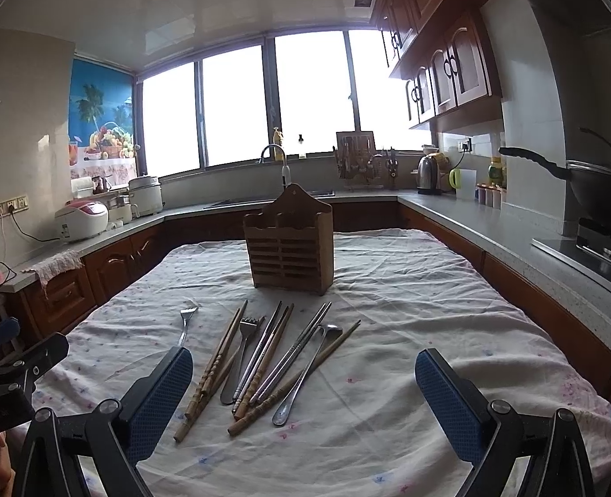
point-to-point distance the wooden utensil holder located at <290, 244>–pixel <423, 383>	369 mm.
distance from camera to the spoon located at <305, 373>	263 mm.
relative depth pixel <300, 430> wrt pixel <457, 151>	-1598 mm.
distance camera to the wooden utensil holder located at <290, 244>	449 mm.
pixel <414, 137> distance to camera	2121 mm.
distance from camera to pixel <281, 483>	141 mm.
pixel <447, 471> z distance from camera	125 mm.
